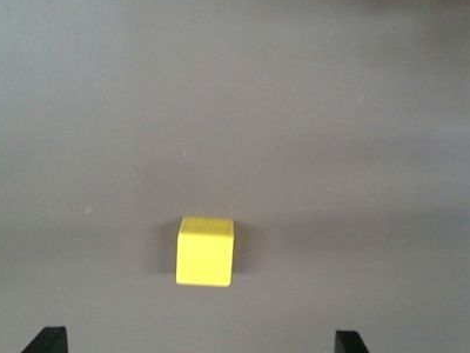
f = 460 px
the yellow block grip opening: 4.8 cm.
